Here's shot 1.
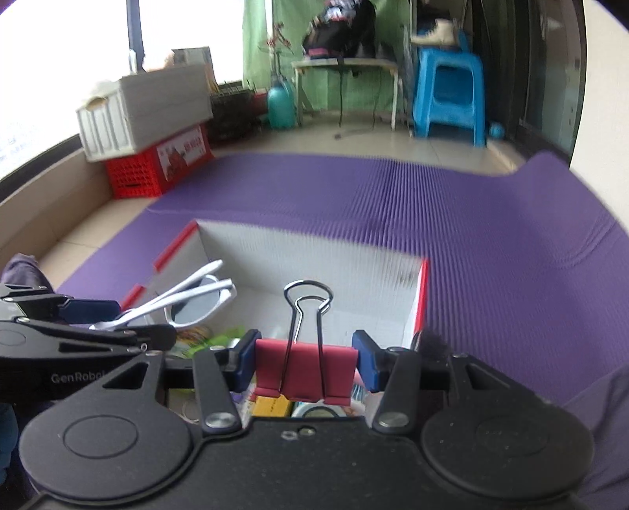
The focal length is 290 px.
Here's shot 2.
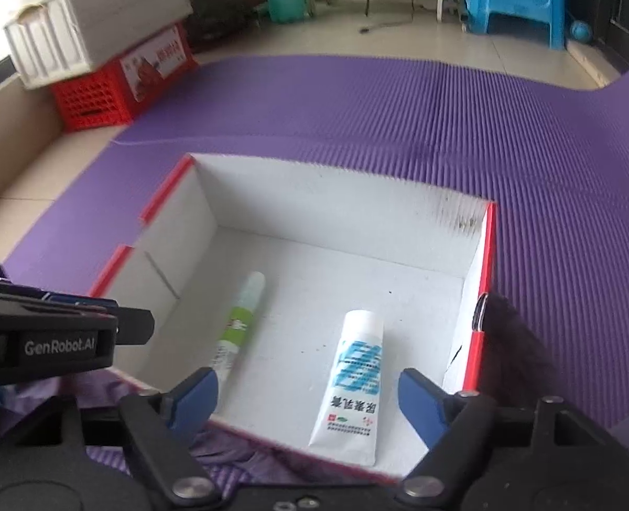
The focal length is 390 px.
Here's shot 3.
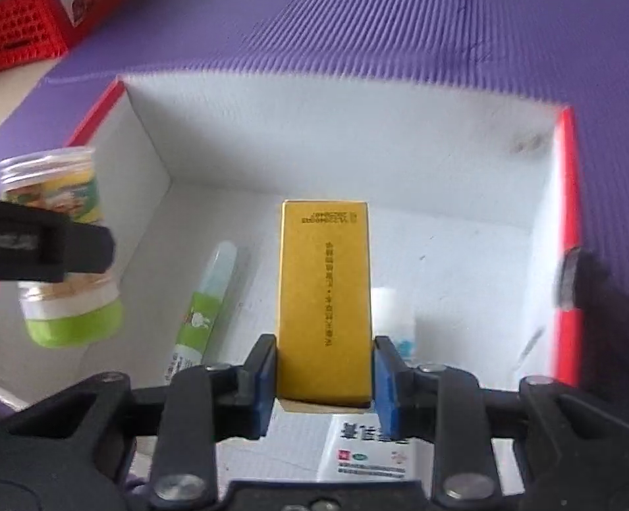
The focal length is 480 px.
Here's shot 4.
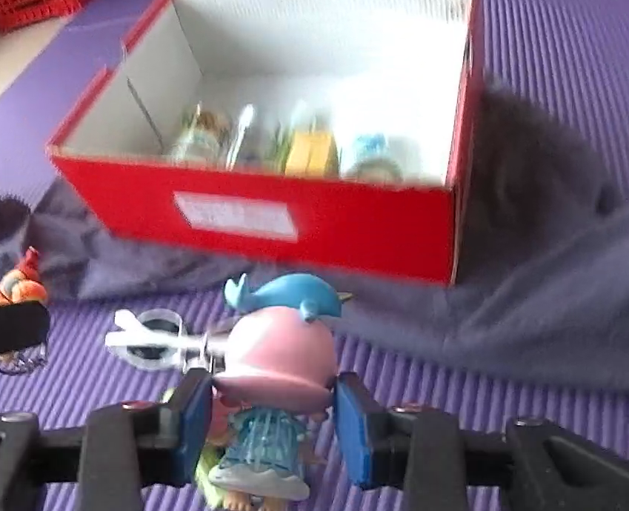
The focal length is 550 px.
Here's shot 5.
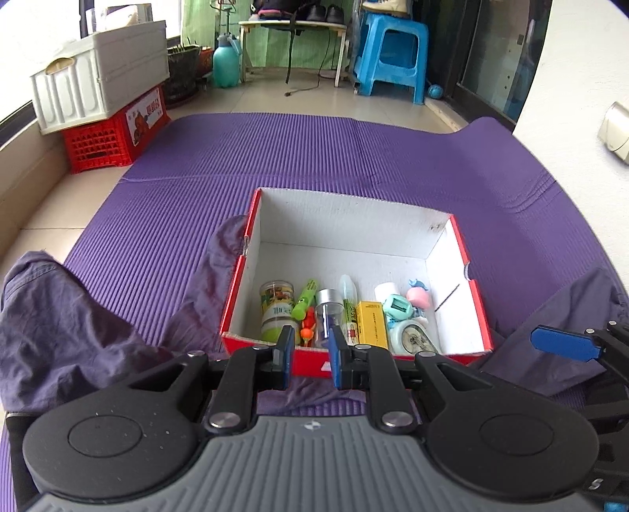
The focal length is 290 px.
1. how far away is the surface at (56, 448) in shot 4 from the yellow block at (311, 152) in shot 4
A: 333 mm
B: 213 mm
A
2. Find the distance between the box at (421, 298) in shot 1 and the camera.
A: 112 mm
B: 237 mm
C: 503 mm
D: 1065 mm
B
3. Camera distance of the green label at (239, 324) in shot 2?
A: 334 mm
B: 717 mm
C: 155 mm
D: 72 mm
A
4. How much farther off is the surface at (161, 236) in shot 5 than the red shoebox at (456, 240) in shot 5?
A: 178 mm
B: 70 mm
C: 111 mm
C
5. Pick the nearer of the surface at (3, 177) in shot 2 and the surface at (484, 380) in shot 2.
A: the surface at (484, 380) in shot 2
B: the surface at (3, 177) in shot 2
A
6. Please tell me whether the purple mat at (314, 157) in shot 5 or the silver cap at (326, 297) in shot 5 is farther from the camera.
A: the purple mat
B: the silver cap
A
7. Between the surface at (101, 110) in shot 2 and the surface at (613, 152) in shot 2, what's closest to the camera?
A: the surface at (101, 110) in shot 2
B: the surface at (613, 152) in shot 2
B
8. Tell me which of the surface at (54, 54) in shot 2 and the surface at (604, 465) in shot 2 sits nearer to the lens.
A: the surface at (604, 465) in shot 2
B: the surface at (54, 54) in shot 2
A
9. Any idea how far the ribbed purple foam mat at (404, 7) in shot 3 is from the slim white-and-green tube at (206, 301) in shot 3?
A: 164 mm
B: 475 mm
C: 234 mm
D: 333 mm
B
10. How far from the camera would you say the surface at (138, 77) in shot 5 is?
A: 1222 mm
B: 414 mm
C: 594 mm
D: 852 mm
C
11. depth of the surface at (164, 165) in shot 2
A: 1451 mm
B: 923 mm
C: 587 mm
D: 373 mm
C
